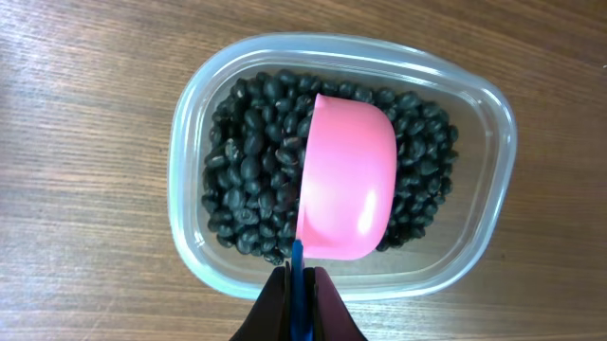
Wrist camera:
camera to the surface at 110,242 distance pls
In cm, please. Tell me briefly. That's 19.4 cm.
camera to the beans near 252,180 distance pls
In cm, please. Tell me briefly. That's 14.2 cm.
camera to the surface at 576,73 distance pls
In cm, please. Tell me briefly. That's 23.8 cm.
